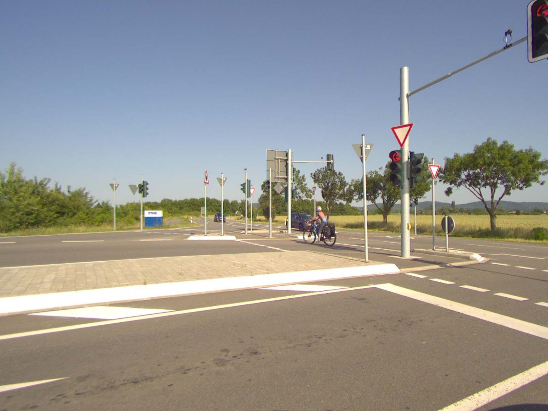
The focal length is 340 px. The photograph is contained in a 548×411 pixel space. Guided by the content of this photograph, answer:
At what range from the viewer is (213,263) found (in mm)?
7827

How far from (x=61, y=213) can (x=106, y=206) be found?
590 cm

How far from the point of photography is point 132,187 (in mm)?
24826

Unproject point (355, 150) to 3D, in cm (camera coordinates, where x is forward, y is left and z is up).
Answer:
(895, -216, 142)

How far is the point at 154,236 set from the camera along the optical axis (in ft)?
53.8

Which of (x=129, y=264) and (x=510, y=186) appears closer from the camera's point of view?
(x=129, y=264)

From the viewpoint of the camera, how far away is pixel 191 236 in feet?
55.6

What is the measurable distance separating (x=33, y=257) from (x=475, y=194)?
3680cm

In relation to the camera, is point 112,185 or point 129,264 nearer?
point 129,264

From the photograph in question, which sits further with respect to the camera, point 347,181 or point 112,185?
point 347,181

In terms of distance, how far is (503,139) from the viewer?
31496 mm

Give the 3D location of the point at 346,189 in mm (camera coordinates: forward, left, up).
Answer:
(54503, -11777, 2498)

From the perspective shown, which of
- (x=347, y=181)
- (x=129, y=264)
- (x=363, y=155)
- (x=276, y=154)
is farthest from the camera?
(x=347, y=181)

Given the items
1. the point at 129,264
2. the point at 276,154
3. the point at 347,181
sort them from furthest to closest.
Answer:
the point at 347,181 > the point at 276,154 > the point at 129,264

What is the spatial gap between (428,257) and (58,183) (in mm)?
45012

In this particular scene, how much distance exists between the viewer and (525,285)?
6694 mm

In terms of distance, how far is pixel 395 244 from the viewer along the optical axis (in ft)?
48.7

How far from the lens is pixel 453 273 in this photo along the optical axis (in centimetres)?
774

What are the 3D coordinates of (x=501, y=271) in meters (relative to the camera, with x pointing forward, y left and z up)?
(8.09, -5.55, -1.55)

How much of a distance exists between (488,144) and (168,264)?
34.0m

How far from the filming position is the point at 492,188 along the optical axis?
3322 cm

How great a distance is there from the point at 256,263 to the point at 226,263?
2.24ft

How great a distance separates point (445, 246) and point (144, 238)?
13096mm
